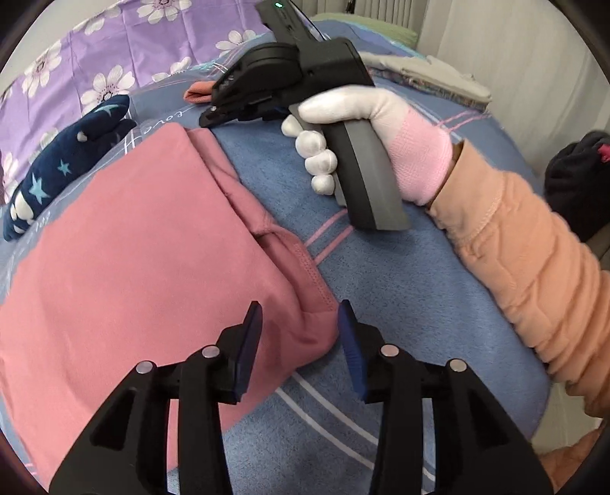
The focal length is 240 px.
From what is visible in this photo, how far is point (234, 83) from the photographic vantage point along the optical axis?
0.141 m

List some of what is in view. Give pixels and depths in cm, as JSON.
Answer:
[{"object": "pink garment", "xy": [126, 259], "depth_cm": 15.1}, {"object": "blue blanket", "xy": [400, 289], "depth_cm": 15.1}]

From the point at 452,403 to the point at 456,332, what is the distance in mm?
109

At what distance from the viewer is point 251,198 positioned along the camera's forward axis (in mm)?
172

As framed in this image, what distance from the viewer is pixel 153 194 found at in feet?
0.591

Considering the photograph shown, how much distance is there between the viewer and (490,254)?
0.429 feet

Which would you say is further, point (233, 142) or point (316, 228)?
point (233, 142)

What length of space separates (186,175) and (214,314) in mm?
131

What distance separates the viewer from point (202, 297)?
0.451ft

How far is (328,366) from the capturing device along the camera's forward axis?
4.97 inches

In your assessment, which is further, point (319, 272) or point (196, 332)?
point (319, 272)

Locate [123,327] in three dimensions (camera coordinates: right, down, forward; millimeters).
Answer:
(-126, 56, 122)

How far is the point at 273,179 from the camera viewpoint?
7.67 inches

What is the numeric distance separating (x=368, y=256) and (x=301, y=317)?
0.214 feet

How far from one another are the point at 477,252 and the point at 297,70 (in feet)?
0.603

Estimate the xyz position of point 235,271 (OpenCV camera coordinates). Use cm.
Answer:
(-4.2, 1.5, 14.6)

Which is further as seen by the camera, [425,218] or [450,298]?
[425,218]

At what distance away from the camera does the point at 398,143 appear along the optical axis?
140 mm
